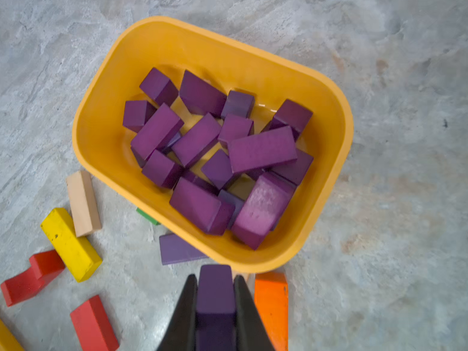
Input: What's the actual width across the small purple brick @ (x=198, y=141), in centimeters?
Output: 2.8 centimeters
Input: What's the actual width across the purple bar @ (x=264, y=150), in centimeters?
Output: 2.9 centimeters
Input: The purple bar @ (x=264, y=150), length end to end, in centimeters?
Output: 5.8 centimeters
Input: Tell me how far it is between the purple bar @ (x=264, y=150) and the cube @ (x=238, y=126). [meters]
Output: 0.039 meters
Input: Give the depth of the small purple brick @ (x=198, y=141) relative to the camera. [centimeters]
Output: 21.2 centimeters
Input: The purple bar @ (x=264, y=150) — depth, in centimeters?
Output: 17.9 centimeters
